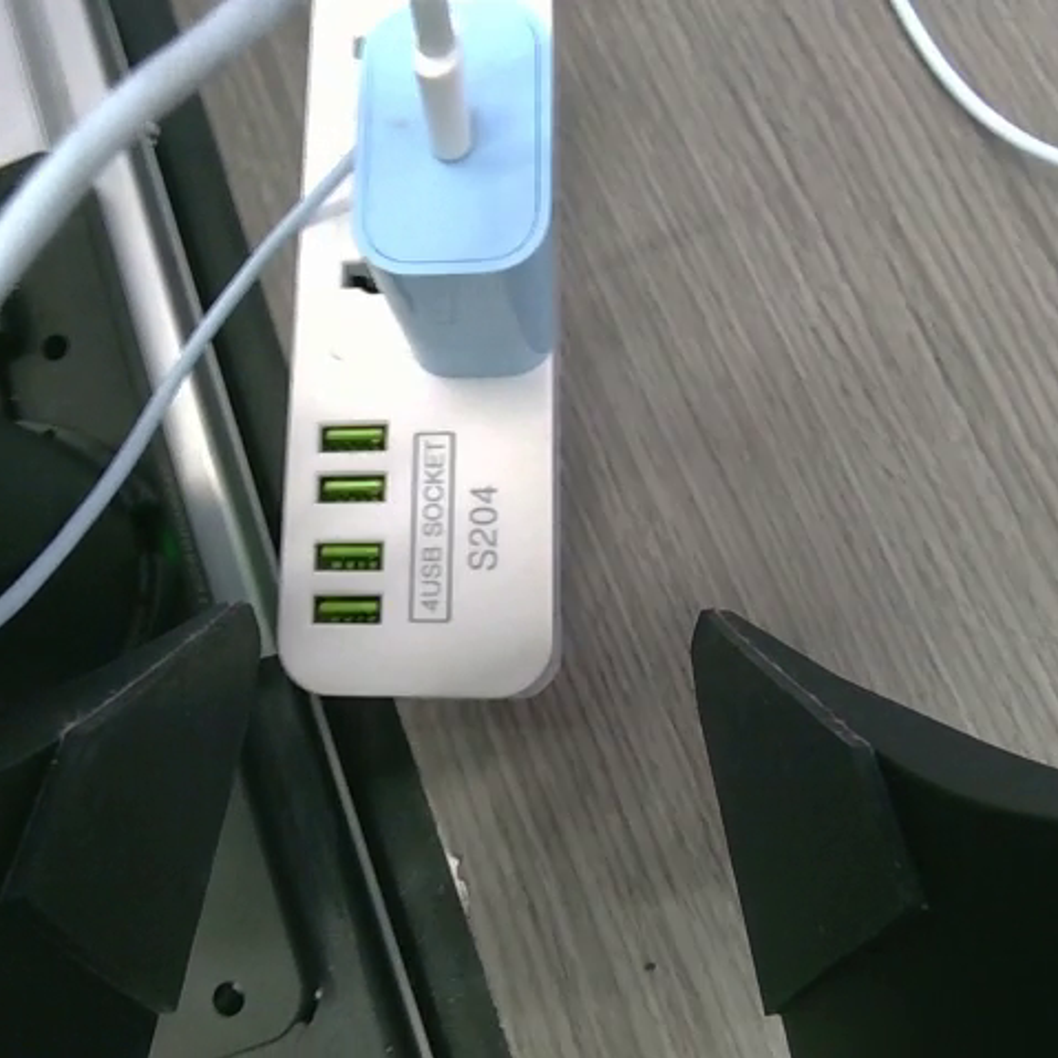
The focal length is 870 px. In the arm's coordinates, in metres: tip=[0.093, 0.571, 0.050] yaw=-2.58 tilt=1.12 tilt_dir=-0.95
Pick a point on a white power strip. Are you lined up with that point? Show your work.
White power strip: at (420, 586)
Going straight down, the gripper lands at: (468, 633)
Error right in the picture ≈ -0.007 m
Error up in the picture ≈ 0.007 m
Picture right, in the arm's axes = (cos(yaw), sin(yaw)) = (cos(-2.58), sin(-2.58)) = (-0.846, -0.533)
Picture up, in the arm's axes = (-sin(yaw), cos(yaw)) = (0.533, -0.846)
Move = error right × picture right + error up × picture up = -0.007 × (-0.846, -0.533) + 0.007 × (0.533, -0.846) = (0.010, -0.002) m
Goal = tip + move = (0.093, 0.571) + (0.010, -0.002) = (0.103, 0.569) m
Length of the move = √(0.010² + (-0.002)²) = 0.010 m
Lined up (within 0.02 m)? 0.010 < 0.02, so yes
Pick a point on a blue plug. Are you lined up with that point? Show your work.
Blue plug: at (449, 233)
Going straight down, the gripper lands at: (468, 633)
Error right in the picture ≈ 0.004 m
Error up in the picture ≈ 0.047 m
Picture right, in the arm's axes = (cos(yaw), sin(yaw)) = (cos(-2.58), sin(-2.58)) = (-0.846, -0.533)
Picture up, in the arm's axes = (-sin(yaw), cos(yaw)) = (0.533, -0.846)
Move = error right × picture right + error up × picture up = 0.004 × (-0.846, -0.533) + 0.047 × (0.533, -0.846) = (0.022, -0.042) m
Goal = tip + move = (0.093, 0.571) + (0.022, -0.042) = (0.115, 0.529) m
Length of the move = √(0.022² + (-0.042)²) = 0.047 m
Lined up (within 0.02 m)? 0.047 ≥ 0.02, so no
